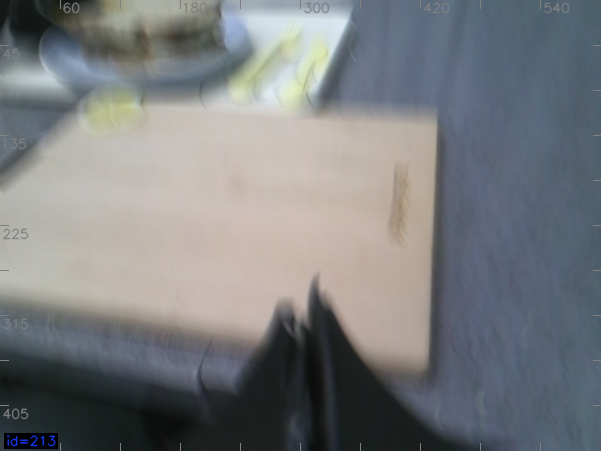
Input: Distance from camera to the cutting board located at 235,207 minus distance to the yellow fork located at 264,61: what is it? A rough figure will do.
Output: -0.20m
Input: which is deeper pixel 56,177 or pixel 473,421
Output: pixel 56,177
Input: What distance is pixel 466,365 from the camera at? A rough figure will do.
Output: 0.24m
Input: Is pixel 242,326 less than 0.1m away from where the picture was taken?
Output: no
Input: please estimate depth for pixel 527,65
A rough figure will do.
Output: 0.49m
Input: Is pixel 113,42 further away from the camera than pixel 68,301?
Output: yes
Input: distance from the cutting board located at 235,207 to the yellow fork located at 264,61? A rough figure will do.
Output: 0.26m
